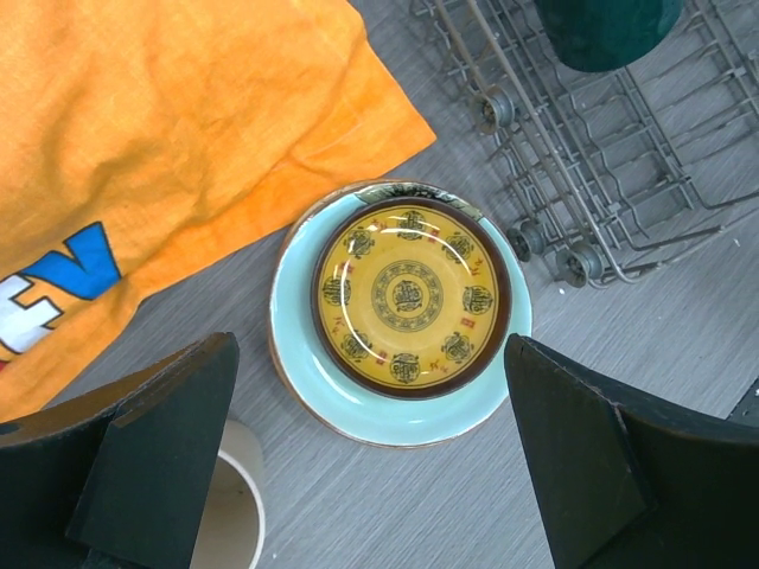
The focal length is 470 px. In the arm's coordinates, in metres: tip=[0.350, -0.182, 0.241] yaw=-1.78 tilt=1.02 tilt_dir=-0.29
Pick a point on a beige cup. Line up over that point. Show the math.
Beige cup: at (233, 524)
Going straight down, the gripper lands at: (340, 347)
Error right in the image: about -0.067 m
Error up in the image: about -0.112 m
Image right, in the arm's axes = (cos(yaw), sin(yaw)) = (cos(-1.78), sin(-1.78)) = (-0.208, -0.978)
Image up, in the arm's axes = (-sin(yaw), cos(yaw)) = (0.978, -0.208)
Move = error right * image right + error up * image up = -0.067 * (-0.208, -0.978) + (-0.112) * (0.978, -0.208) = (-0.096, 0.089) m
Target = tip + move = (0.350, -0.182) + (-0.096, 0.089) = (0.254, -0.093) m
Length of the move = sqrt((-0.096)^2 + 0.089^2) = 0.131 m
Lined up before moving (within 0.02 m)? 0.131 >= 0.02, so no
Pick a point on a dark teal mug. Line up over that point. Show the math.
Dark teal mug: at (597, 36)
Going straight down, the gripper lands at: (340, 347)
Error right in the image: about 0.170 m
Error up in the image: about 0.211 m
Image right, in the arm's axes = (cos(yaw), sin(yaw)) = (cos(-1.78), sin(-1.78)) = (-0.208, -0.978)
Image up, in the arm's axes = (-sin(yaw), cos(yaw)) = (0.978, -0.208)
Move = error right * image right + error up * image up = 0.170 * (-0.208, -0.978) + 0.211 * (0.978, -0.208) = (0.171, -0.210) m
Target = tip + move = (0.350, -0.182) + (0.171, -0.210) = (0.521, -0.392) m
Length of the move = sqrt(0.171^2 + (-0.210)^2) = 0.271 m
Lined up before moving (within 0.02 m)? 0.271 >= 0.02, so no
